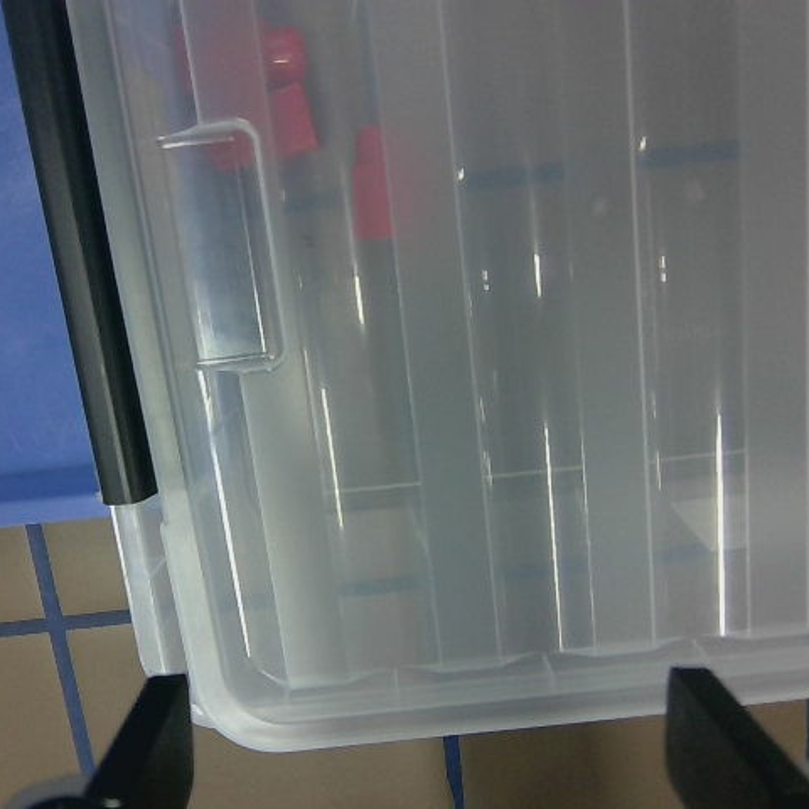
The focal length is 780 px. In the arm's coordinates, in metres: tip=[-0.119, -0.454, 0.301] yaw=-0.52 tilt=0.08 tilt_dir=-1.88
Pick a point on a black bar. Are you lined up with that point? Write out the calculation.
Black bar: at (39, 26)
Where the gripper would land: (379, 408)
Offset right in the picture ≈ -0.109 m
Offset up in the picture ≈ 0.161 m
Picture right, in the arm's axes = (cos(yaw), sin(yaw)) = (cos(-0.52), sin(-0.52)) = (0.868, -0.497)
Picture up, in the arm's axes = (-sin(yaw), cos(yaw)) = (0.497, 0.868)
Move = offset right × picture right + offset up × picture up = -0.109 × (0.868, -0.497) + 0.161 × (0.497, 0.868) = (-0.015, 0.194) m
Target = tip + move = (-0.119, -0.454) + (-0.015, 0.194) = (-0.134, -0.260) m
Distance to move = √((-0.015)² + 0.194²) = 0.195 m
Lined up (within 0.02 m)? 0.195 ≥ 0.02, so no
